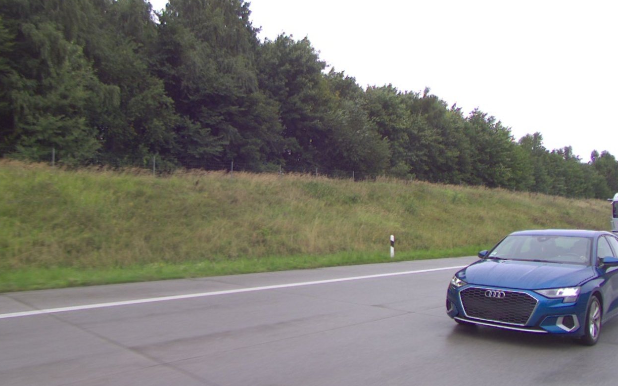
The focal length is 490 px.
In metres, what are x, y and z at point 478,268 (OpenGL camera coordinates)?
(2.41, -1.06, -7.39)

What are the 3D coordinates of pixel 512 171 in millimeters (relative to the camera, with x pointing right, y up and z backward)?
(31853, 3070, -82760)

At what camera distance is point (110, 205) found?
1864 centimetres

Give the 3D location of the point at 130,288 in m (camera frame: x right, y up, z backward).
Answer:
(-4.02, -2.07, -10.63)

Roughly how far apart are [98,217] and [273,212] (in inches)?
389

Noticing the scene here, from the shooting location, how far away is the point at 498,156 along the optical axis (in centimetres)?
8148

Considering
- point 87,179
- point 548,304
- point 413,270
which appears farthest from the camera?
point 87,179

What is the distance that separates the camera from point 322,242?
22.8 metres

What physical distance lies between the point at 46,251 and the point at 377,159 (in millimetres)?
42826

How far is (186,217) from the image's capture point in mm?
20358

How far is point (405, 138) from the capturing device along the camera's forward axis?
227ft

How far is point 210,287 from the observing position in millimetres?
10976

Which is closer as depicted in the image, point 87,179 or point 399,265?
point 399,265

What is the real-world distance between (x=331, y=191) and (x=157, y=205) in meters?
14.8

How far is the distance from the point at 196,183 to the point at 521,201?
145 feet

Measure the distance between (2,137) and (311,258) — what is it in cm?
1916

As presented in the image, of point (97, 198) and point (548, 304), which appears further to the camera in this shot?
point (97, 198)

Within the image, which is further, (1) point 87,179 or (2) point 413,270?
(1) point 87,179

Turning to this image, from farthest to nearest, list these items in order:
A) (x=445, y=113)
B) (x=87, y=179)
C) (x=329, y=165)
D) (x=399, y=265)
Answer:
(x=445, y=113) → (x=329, y=165) → (x=87, y=179) → (x=399, y=265)

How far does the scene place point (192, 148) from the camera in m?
33.8

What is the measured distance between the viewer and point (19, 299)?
340 inches

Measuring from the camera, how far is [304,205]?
90.8 ft

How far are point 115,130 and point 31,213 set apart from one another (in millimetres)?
14836
